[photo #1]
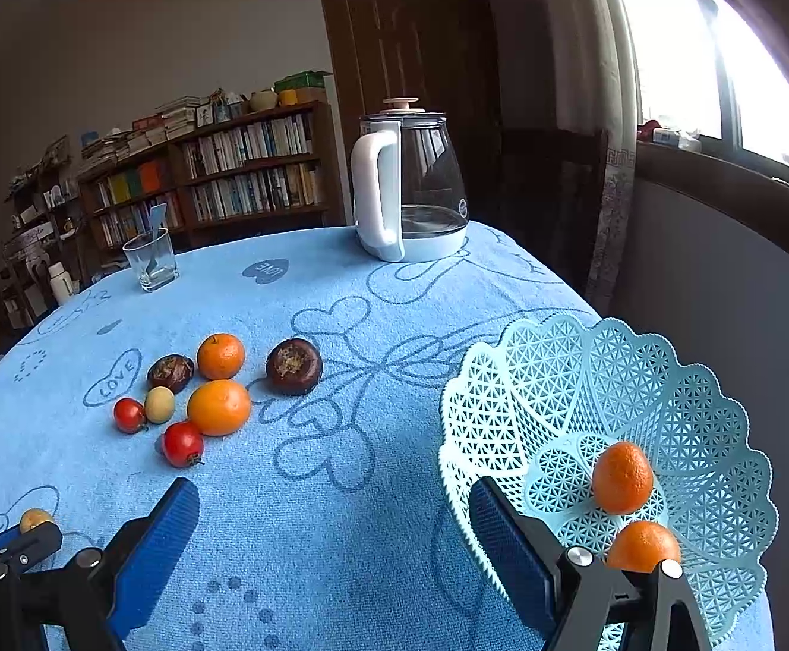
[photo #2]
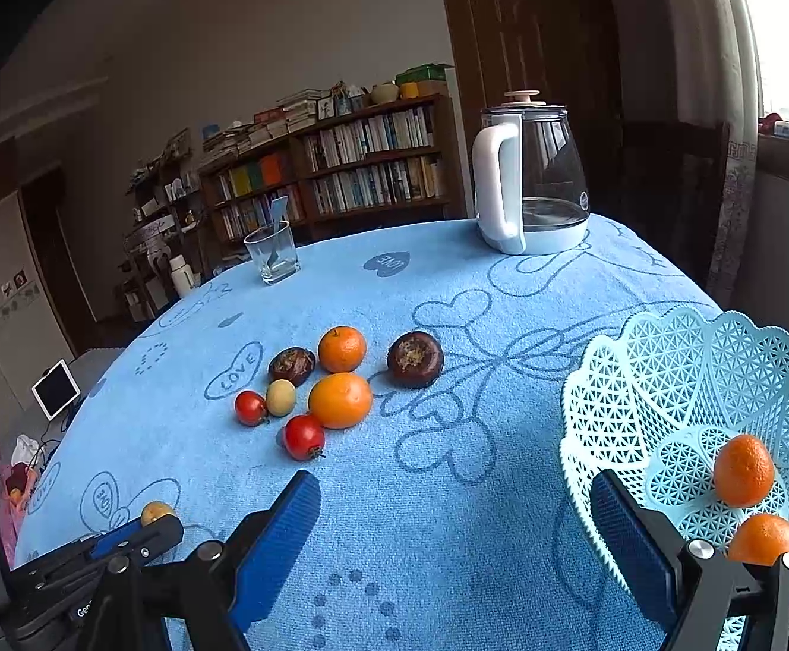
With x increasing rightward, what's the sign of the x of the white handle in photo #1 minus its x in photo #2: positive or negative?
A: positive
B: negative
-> B
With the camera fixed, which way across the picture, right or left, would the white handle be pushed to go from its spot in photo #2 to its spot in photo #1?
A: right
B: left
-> B
